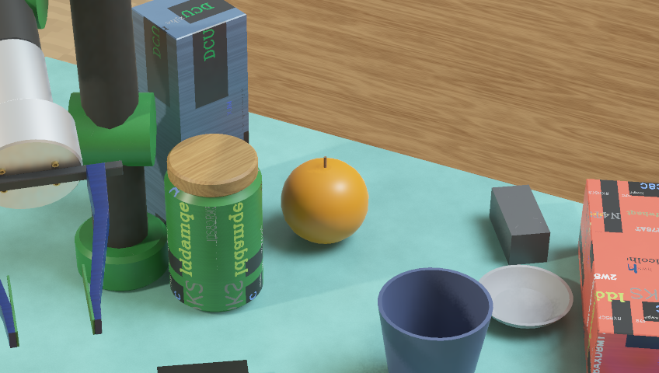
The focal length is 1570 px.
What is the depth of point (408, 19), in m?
1.788
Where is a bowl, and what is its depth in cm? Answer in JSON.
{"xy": [527, 295], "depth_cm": 127.8}
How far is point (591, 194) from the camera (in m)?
1.282
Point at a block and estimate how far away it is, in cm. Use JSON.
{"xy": [519, 224], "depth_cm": 131.2}
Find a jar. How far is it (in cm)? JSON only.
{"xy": [214, 222], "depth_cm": 120.3}
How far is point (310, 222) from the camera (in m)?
1.301
